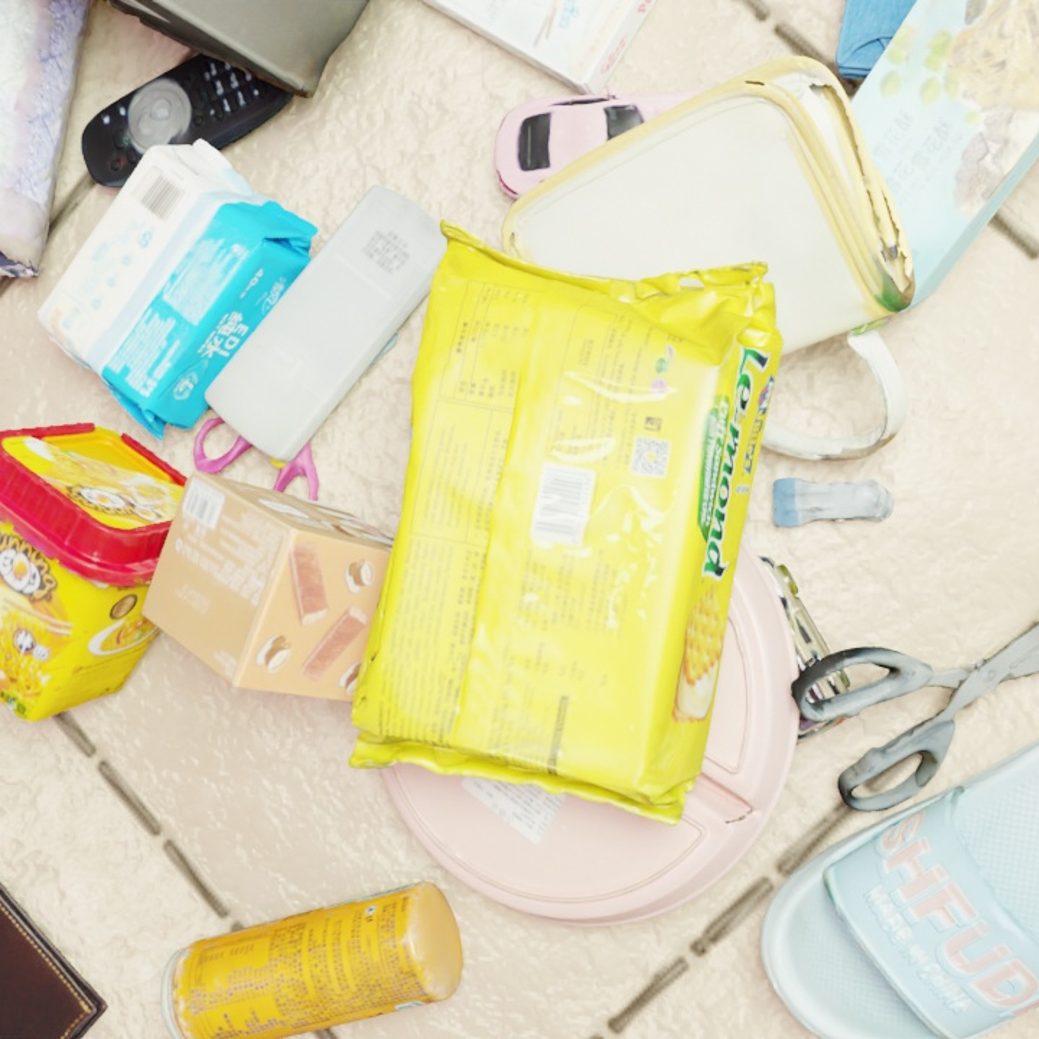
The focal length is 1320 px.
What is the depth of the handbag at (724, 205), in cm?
60.2
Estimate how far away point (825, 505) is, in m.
0.615
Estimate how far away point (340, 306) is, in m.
0.677
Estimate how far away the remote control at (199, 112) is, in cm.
71.8
